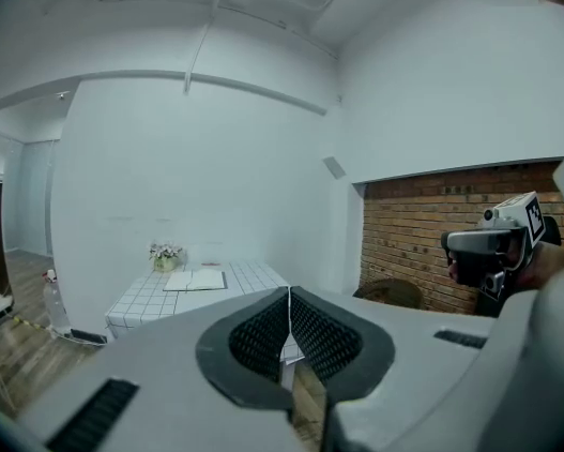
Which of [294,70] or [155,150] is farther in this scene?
[294,70]

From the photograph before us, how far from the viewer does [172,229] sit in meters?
0.99

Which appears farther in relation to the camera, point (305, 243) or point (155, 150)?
point (305, 243)

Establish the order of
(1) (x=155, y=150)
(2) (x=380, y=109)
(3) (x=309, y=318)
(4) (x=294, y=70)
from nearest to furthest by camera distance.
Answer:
(3) (x=309, y=318), (1) (x=155, y=150), (2) (x=380, y=109), (4) (x=294, y=70)

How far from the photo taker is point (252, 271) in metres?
1.01

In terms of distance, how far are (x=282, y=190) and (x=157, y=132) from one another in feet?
3.40

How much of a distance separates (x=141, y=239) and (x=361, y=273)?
184.1cm

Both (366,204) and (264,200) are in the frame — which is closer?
(264,200)

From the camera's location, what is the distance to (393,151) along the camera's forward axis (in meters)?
0.95

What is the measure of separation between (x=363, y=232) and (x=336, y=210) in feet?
1.12

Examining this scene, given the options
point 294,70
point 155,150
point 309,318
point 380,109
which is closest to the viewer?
point 309,318

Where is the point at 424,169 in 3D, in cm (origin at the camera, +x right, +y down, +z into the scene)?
(89.6, -33.2, 77.2)

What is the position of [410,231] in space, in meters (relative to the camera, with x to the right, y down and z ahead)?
(0.956, 0.065, 1.019)

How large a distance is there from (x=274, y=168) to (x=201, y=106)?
75.1 cm

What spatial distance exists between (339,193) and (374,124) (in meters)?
0.68

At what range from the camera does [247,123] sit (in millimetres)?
1104

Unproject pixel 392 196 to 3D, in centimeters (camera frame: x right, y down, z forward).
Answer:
(90.2, -22.5, 114.9)

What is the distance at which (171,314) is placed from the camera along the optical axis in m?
0.50

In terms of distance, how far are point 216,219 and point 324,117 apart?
1.41 m

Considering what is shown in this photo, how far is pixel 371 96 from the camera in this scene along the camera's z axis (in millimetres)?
1018

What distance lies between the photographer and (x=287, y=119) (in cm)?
123.0

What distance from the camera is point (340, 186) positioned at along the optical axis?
1424 mm

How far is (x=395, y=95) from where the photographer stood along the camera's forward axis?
2.719ft
